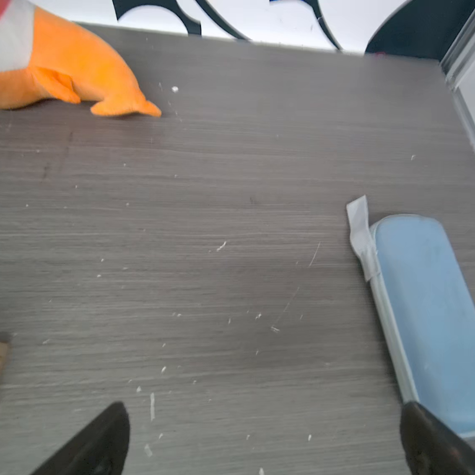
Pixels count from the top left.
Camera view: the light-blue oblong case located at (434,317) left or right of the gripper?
I'm going with right.

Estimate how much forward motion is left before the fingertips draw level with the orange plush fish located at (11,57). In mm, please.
That'd be 248 millimetres.

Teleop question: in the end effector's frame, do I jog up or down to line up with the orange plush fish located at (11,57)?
Move up.

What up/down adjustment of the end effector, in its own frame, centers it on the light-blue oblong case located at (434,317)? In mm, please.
You'd move 59 millimetres down.

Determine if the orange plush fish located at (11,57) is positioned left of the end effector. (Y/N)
Y

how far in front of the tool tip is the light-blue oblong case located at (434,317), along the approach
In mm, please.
Approximately 119 millimetres.

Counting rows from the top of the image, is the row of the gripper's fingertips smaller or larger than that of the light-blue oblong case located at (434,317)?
The row number is larger for the gripper's fingertips.

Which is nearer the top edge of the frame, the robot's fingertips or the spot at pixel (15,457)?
The robot's fingertips are nearer the top of the frame than the spot at pixel (15,457).

